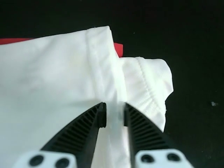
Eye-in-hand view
Estimate the distance from the camera to pixel (28, 9).
[a] 29.4 cm
[b] 19.0 cm
[c] 8.0 cm
[d] 12.3 cm
[b]
Please tell me the depth of pixel (137, 115) as seen from the camera.
[a] 5.5 cm
[b] 23.9 cm
[c] 11.4 cm
[c]
Give the 3D distance separating pixel (215, 66) and pixel (167, 127).
[a] 11.5 cm
[b] 22.7 cm
[a]
